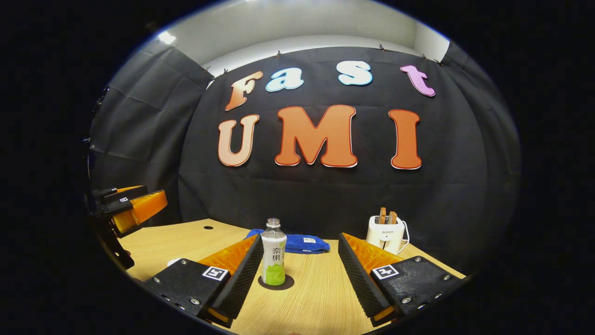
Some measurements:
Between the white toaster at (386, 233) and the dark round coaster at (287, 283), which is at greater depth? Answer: the white toaster
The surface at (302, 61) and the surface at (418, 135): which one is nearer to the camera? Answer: the surface at (418, 135)
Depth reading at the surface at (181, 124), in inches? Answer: 32.6 inches
